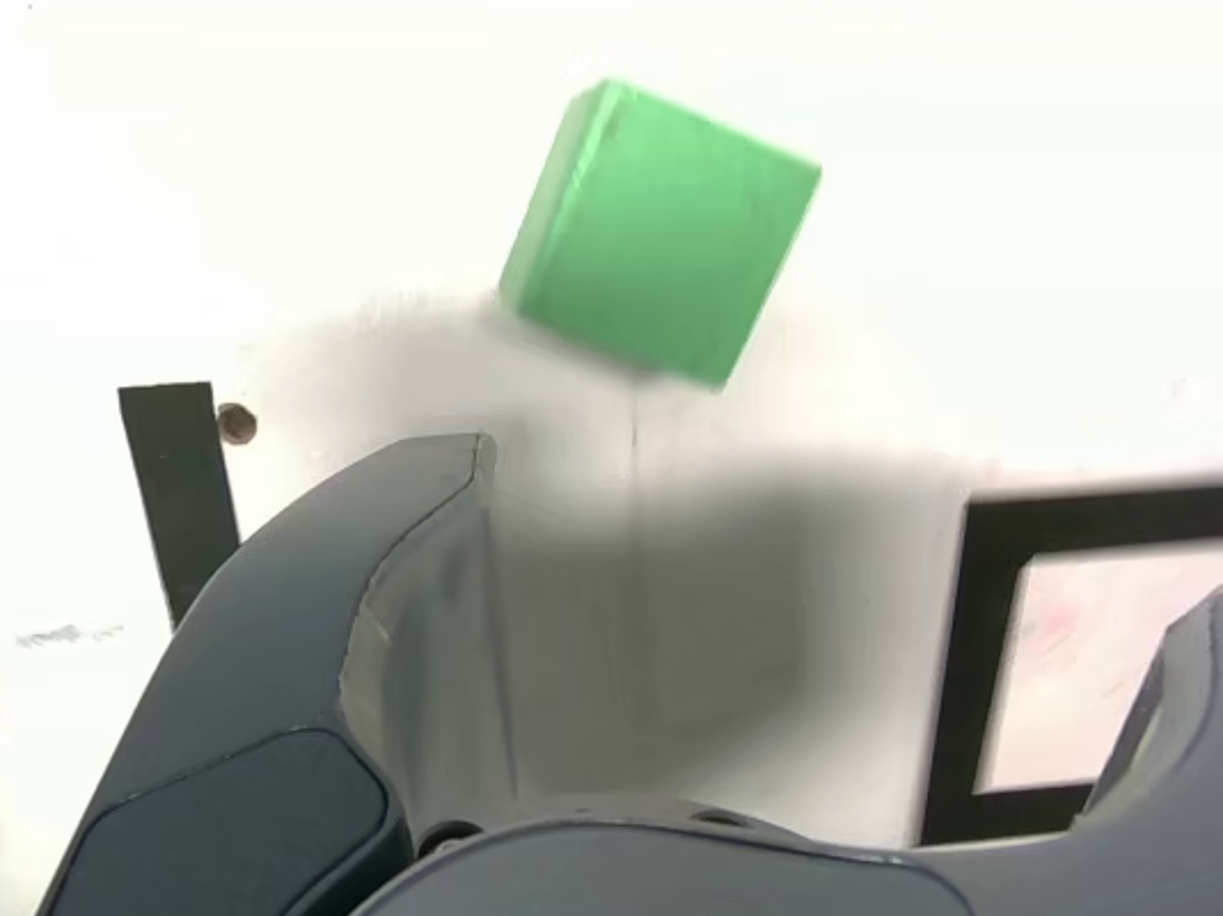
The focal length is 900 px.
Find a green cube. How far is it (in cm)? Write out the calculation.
Location: (674, 239)
Edges: (602, 357), (704, 117)
Apparent size = √((704 - 602)² + (357 - 117)²) = 261 px
Real size ≈ 4.1 cm
Distance = focal length × real size / apparent size = 900 × 4.1 / 261 = 14.1 cm
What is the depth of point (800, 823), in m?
0.246
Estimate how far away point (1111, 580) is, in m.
0.223
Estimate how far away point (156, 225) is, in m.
0.178
